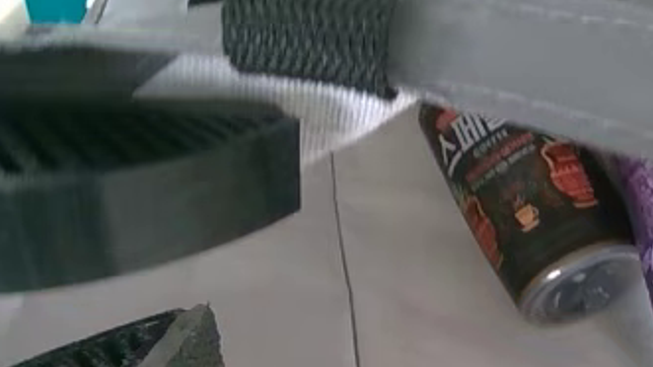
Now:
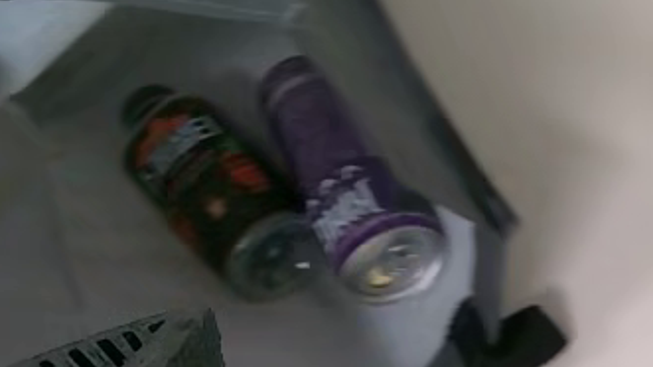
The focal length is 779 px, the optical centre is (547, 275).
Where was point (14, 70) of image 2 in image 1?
[354, 116]
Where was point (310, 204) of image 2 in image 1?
out of view
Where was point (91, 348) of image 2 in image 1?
on the gripper
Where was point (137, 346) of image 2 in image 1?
on the gripper
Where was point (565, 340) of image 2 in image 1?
out of view
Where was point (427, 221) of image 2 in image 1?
out of view
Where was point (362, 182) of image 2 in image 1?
out of view
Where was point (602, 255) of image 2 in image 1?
out of view
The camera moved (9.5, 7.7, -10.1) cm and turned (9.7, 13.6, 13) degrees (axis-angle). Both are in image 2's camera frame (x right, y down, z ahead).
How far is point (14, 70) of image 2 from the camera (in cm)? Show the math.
Same point in image 1: (354, 116)
Lens distortion: too large to triangulate
Depth by eye ≈ 25.7 cm
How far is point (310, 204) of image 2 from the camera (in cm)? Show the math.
Same point in image 1: out of view, so can't triangulate
Depth by eye ≈ 39.7 cm
